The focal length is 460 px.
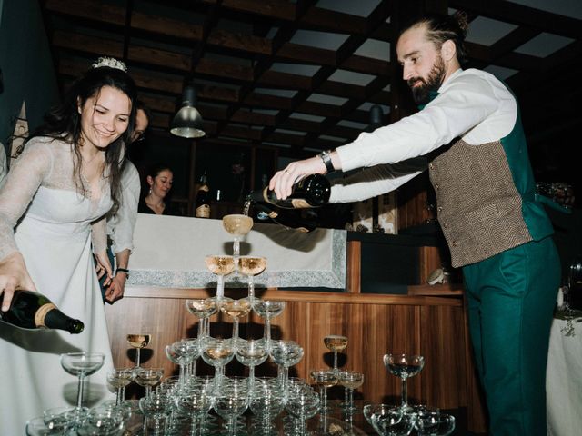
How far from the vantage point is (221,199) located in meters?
6.91

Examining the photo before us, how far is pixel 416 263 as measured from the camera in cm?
337

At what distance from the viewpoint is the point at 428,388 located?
2.91 metres

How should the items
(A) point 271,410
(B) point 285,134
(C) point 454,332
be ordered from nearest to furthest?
1. (A) point 271,410
2. (C) point 454,332
3. (B) point 285,134

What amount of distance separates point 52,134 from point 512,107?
59.1 inches

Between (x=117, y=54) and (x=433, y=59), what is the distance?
440cm

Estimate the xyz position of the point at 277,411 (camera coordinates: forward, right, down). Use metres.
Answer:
(1.24, -0.04, 0.52)

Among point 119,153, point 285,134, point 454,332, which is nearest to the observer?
point 119,153

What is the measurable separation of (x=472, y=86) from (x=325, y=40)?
12.6ft

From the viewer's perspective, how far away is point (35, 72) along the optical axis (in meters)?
3.84

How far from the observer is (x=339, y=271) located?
3.04 meters

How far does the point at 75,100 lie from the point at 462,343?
2722mm

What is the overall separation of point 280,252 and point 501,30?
3.35m

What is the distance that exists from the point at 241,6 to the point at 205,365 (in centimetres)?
309

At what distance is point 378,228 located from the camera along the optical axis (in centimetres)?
364

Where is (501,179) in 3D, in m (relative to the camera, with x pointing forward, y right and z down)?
(1.34, 0.61, -0.11)

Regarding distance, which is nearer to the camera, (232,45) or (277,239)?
(277,239)

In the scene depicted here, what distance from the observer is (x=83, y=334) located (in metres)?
1.64

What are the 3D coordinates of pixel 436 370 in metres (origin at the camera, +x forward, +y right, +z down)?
(2.97, 0.95, 0.99)

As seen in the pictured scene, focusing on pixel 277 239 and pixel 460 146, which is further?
pixel 277 239

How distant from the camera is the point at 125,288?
2525 millimetres

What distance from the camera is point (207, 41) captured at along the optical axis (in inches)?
182

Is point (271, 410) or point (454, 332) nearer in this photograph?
point (271, 410)
